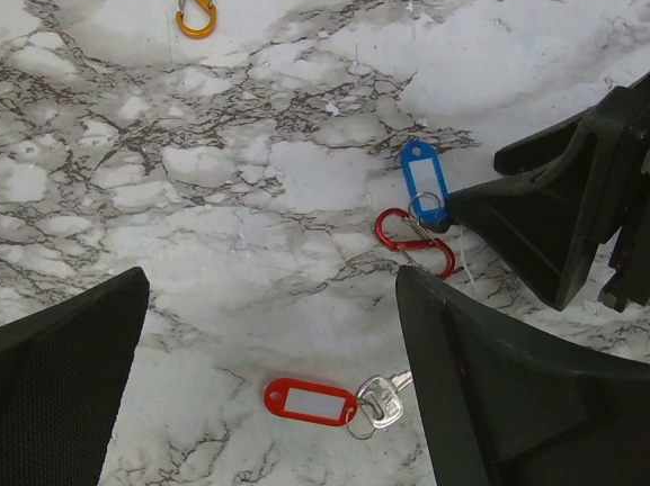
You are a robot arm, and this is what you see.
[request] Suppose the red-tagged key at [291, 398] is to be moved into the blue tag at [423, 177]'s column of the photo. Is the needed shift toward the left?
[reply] no
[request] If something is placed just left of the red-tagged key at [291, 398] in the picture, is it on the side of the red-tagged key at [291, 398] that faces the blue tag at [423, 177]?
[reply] no
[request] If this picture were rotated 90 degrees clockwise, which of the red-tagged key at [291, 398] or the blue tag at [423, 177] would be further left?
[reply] the red-tagged key
